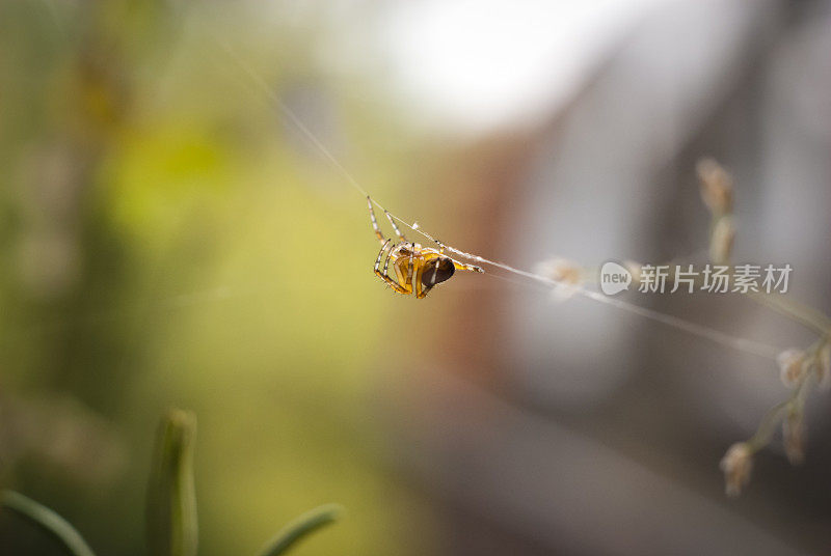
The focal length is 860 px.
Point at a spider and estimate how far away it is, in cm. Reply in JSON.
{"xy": [412, 261], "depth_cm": 12.7}
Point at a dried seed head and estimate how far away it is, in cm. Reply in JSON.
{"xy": [794, 436], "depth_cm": 11.4}
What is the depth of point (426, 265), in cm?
12.6
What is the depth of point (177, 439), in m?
0.114
